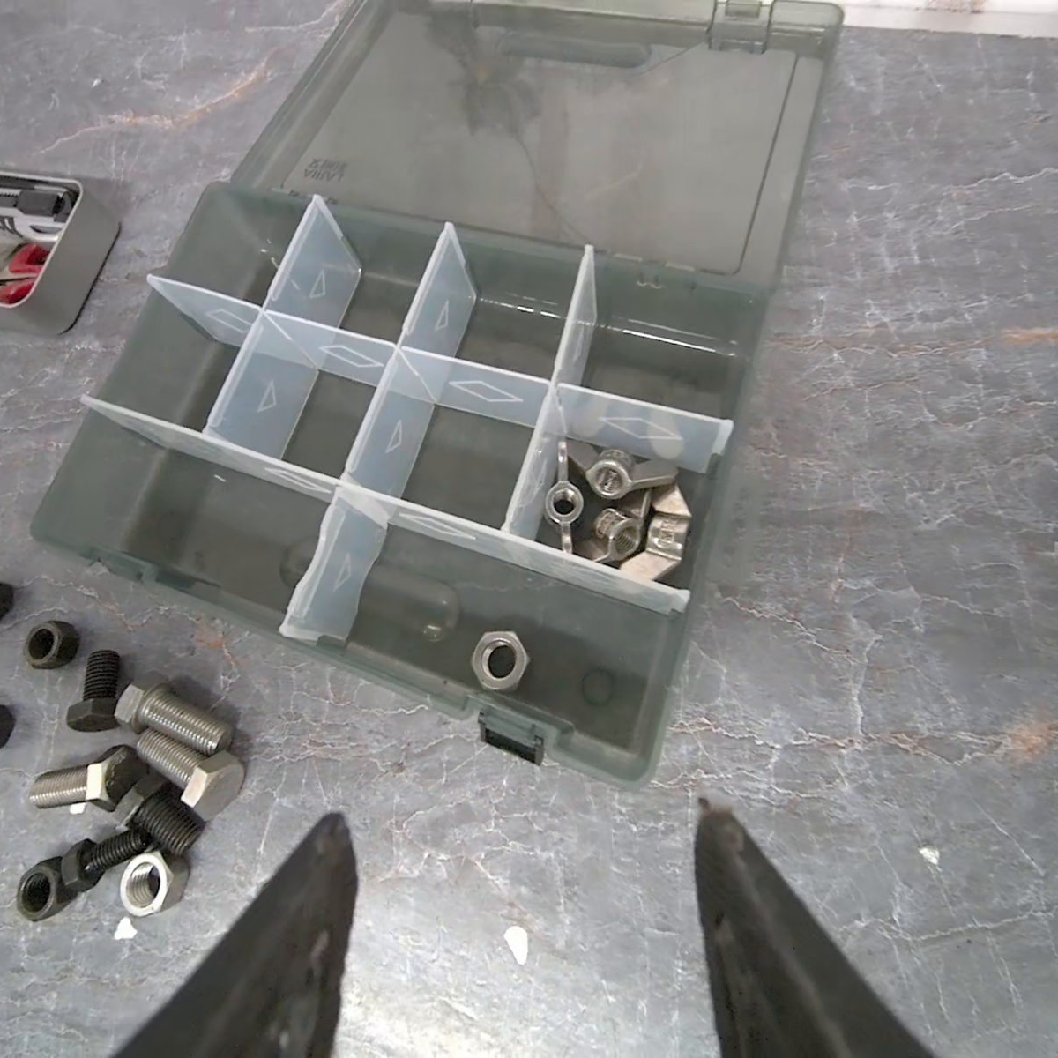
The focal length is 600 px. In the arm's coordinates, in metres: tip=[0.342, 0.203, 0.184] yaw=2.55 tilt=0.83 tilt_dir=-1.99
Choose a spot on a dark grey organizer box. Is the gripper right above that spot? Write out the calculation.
Dark grey organizer box: pixel (599, 685)
Going straight down, the gripper lands at: (587, 788)
Gap right in the image ≈ 0.006 m
Gap up in the image ≈ 0.039 m
Image right, in the arm's axes = (cos(yaw), sin(yaw)) = (cos(2.55), sin(2.55)) = (-0.830, 0.558)
Image up, in the arm's axes = (-sin(yaw), cos(yaw)) = (-0.558, -0.830)
Move = gap right × image right + gap up × image up = 0.006 × (-0.830, 0.558) + 0.039 × (-0.558, -0.830) = (-0.027, -0.029) m
Target = tip + move = (0.342, 0.203) + (-0.027, -0.029) = (0.315, 0.174) m
Distance to move = √((-0.027)² + (-0.029)²) = 0.040 m
Lined up (within 0.02 m)? 0.040 ≥ 0.02, so no
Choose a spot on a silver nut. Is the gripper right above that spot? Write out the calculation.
Silver nut: pixel (502, 659)
Going straight down, the gripper lands at: (587, 788)
Gap right in the image ≈ -0.037 m
Gap up in the image ≈ 0.050 m
Image right, in the arm's axes = (cos(yaw), sin(yaw)) = (cos(2.55), sin(2.55)) = (-0.830, 0.558)
Image up, in the arm's axes = (-sin(yaw), cos(yaw)) = (-0.558, -0.830)
Move = gap right × image right + gap up × image up = -0.037 × (-0.830, 0.558) + 0.050 × (-0.558, -0.830) = (0.003, -0.062) m
Target = tip + move = (0.342, 0.203) + (0.003, -0.062) = (0.345, 0.141) m
Distance to move = √(0.003² + (-0.062)²) = 0.062 m
Lined up (within 0.02 m)? 0.062 ≥ 0.02, so no
